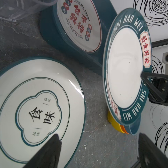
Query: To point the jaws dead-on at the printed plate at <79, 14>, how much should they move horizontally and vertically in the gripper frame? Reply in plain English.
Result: Adjust 5.7cm left and 7.9cm up.
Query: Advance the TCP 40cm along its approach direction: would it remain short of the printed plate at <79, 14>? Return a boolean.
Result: false
